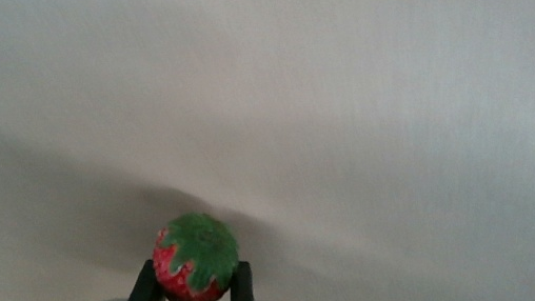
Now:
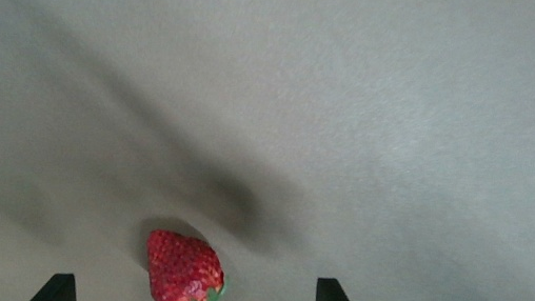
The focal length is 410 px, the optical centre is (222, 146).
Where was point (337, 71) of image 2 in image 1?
[375, 221]
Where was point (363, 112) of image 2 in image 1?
[415, 245]
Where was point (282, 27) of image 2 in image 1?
[310, 205]
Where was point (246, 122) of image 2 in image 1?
[311, 292]
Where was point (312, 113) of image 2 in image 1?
[367, 263]
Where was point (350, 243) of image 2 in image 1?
out of view
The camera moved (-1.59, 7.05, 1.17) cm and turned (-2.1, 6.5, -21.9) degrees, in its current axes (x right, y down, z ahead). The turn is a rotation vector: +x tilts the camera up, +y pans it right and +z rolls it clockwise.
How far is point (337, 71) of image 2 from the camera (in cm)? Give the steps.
In image 1: (375, 221)
Lens distortion: small
Without the rotation = (375, 221) rotated by (2.1, -6.5, 21.9) degrees = (290, 245)
Shift in y = 245 - 71 = 174 px
Pixels from centre = 245 - 146 = 99 px
Depth = (focal length × move down - pixels from centre × move ahead) / shift = (410 × 7.05 - 99 × 1.17) / 174 = (2890.5 - 115.83) / 174 = 2774.67 / 174 = 15.9 cm
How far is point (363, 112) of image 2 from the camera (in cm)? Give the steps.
In image 1: (415, 245)
Lens distortion: small
Without the rotation = (415, 245) rotated by (2.1, -6.5, 21.9) degrees = (316, 279)
Shift in y = 279 - 112 = 167 px
Pixels from centre = 279 - 146 = 133 px
Depth = (focal length × move down - pixels from centre × move ahead) / shift = (410 × 7.05 - 133 × 1.17) / 167 = (2890.5 - 155.61) / 167 = 2734.89 / 167 = 16.4 cm
